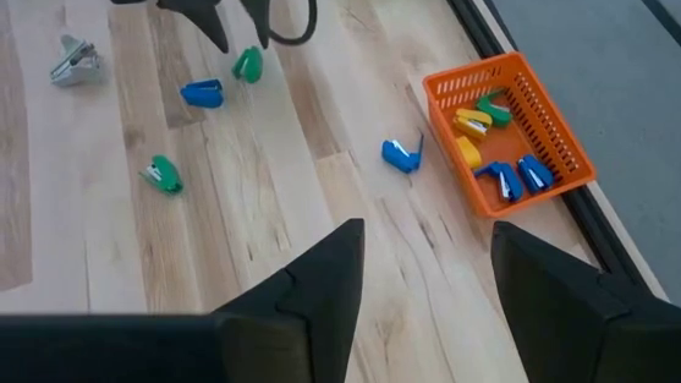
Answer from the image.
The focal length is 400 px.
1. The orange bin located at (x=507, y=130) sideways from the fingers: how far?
right 115 millimetres
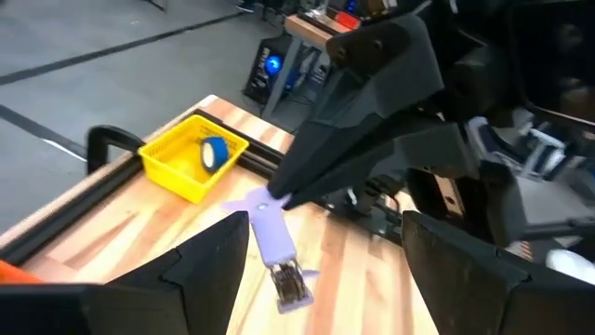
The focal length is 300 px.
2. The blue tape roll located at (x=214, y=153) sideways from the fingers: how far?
left 154 millimetres
